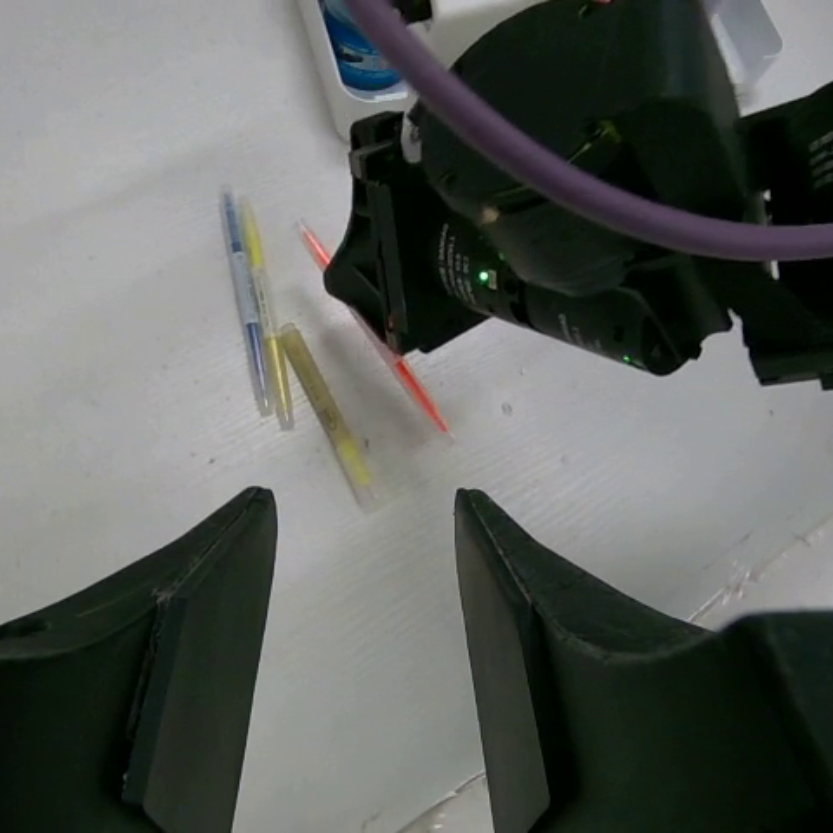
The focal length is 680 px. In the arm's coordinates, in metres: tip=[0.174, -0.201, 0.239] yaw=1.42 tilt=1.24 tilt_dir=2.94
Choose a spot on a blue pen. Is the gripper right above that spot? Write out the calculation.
Blue pen: pixel (233, 233)
Spot straight below the gripper: (322, 602)
Offset right in the image ≈ -0.060 m
Offset up in the image ≈ 0.217 m
Image right, in the arm's axes = (cos(yaw), sin(yaw)) = (cos(1.42), sin(1.42)) = (0.150, 0.989)
Image up, in the arm's axes = (-sin(yaw), cos(yaw)) = (-0.989, 0.150)
Move = offset right * image right + offset up * image up = -0.060 * (0.150, 0.989) + 0.217 * (-0.989, 0.150) = (-0.224, -0.027) m
New position = tip + move = (0.174, -0.201) + (-0.224, -0.027) = (-0.050, -0.228) m
Length of the move = sqrt((-0.224)^2 + (-0.027)^2) = 0.226 m
Lined up (within 0.02 m)? 0.226 >= 0.02, so no
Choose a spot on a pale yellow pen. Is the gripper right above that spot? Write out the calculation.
Pale yellow pen: pixel (344, 443)
Spot straight below the gripper: (322, 602)
Offset right in the image ≈ 0.010 m
Offset up in the image ≈ 0.087 m
Image right, in the arm's axes = (cos(yaw), sin(yaw)) = (cos(1.42), sin(1.42)) = (0.150, 0.989)
Image up, in the arm's axes = (-sin(yaw), cos(yaw)) = (-0.989, 0.150)
Move = offset right * image right + offset up * image up = 0.010 * (0.150, 0.989) + 0.087 * (-0.989, 0.150) = (-0.085, 0.023) m
New position = tip + move = (0.174, -0.201) + (-0.085, 0.023) = (0.089, -0.178) m
Length of the move = sqrt((-0.085)^2 + 0.023^2) = 0.088 m
Lined up (within 0.02 m)? 0.088 >= 0.02, so no
